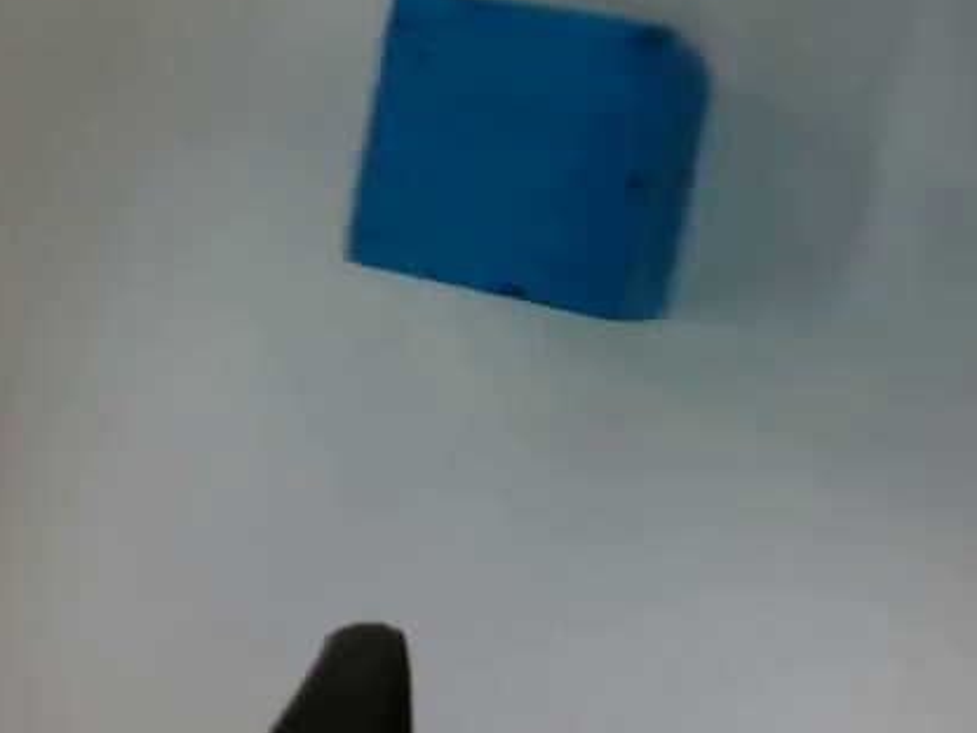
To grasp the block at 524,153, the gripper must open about 2.5 inches.
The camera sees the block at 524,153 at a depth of 9.6 inches.
